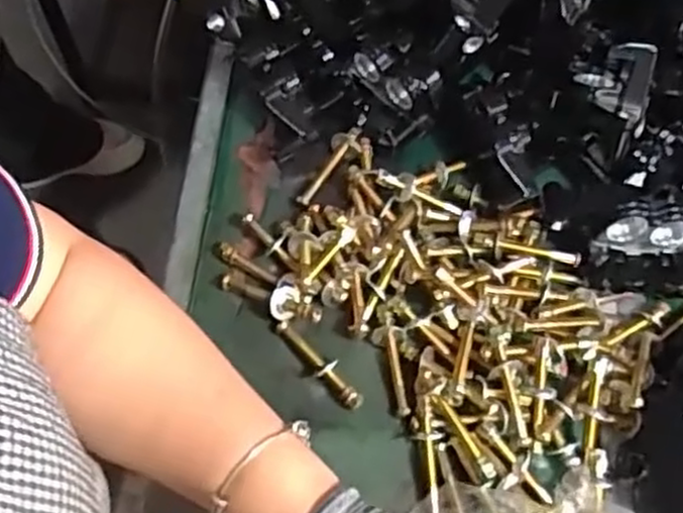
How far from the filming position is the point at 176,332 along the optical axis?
1.249 ft

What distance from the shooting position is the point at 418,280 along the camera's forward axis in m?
0.48

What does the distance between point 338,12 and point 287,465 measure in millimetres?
341

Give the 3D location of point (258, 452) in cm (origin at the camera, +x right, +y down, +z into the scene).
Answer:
(-3.8, 8.9, 34.4)

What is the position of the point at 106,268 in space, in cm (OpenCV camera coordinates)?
(-12.2, 0.6, 39.3)

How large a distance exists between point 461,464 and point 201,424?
177mm

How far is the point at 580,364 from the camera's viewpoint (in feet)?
1.59

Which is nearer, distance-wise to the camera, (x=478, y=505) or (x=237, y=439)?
(x=237, y=439)

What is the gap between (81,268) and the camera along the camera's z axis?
0.39 meters

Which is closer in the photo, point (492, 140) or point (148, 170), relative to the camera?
point (492, 140)

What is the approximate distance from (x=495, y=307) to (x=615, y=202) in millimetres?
107

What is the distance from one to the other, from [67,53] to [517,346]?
103.1 centimetres

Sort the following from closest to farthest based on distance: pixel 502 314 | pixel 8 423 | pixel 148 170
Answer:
pixel 8 423
pixel 502 314
pixel 148 170

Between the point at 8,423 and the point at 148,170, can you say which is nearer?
the point at 8,423

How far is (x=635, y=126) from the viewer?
506mm

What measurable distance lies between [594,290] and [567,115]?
0.421ft

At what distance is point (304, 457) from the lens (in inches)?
13.82

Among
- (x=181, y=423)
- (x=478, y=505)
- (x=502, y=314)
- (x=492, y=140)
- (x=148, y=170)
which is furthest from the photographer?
(x=148, y=170)

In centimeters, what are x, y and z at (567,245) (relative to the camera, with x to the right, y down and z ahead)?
(15.4, -0.7, 51.6)

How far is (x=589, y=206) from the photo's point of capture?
50.5 cm

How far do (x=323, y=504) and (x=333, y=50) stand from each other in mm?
345

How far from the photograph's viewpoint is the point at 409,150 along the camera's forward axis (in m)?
0.55

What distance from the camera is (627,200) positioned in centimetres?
49.2
